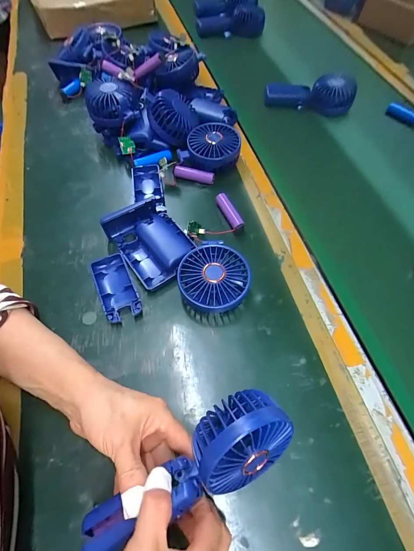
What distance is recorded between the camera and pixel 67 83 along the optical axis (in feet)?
1.880

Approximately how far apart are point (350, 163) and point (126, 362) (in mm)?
649

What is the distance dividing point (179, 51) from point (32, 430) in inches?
26.38

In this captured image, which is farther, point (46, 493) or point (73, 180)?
point (73, 180)

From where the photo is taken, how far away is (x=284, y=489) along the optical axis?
10.61 inches

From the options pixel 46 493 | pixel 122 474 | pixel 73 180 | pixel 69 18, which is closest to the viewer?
pixel 122 474

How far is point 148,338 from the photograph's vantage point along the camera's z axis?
33.9cm

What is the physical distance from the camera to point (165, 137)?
0.478 metres

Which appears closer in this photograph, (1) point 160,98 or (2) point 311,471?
(2) point 311,471

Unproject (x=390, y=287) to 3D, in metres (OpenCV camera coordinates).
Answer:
(0.496, 0.031, 0.756)

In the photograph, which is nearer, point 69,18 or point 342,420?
point 342,420

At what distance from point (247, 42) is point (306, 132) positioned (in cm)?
33.1

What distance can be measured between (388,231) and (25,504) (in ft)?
2.778

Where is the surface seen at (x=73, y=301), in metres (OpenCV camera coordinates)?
(-0.167, 0.033, 0.352)

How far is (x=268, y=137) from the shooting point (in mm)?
660

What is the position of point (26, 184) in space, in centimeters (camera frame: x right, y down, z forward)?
(-29.9, -15.2, 46.4)

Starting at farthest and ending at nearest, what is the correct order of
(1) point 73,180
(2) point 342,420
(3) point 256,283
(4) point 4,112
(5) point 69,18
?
1. (5) point 69,18
2. (4) point 4,112
3. (1) point 73,180
4. (3) point 256,283
5. (2) point 342,420

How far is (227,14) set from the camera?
0.792 meters

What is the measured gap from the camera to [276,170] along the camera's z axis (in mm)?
710

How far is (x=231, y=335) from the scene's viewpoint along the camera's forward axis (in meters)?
0.341

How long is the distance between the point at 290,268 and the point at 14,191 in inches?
18.05

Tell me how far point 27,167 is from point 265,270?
1.426 ft

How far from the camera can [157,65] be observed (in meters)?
0.538
